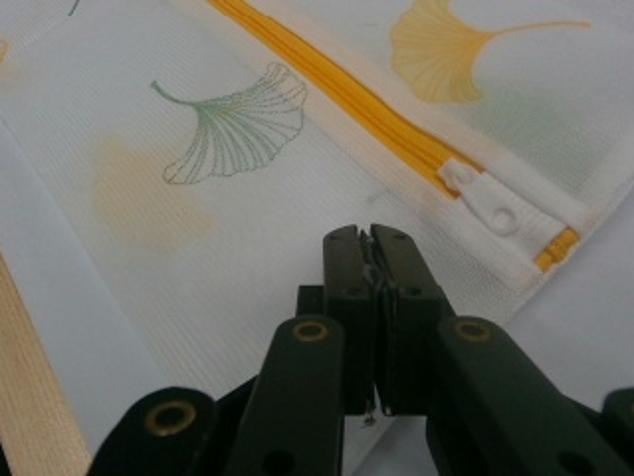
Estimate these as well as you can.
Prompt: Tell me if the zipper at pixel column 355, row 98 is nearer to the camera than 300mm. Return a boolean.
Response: True

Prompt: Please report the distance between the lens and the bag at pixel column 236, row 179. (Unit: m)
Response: Roughly 0.137m.

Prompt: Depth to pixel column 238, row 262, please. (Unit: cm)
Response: Roughly 12.7cm.

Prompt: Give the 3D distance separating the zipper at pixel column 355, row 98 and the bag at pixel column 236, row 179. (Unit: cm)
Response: Roughly 4.7cm.

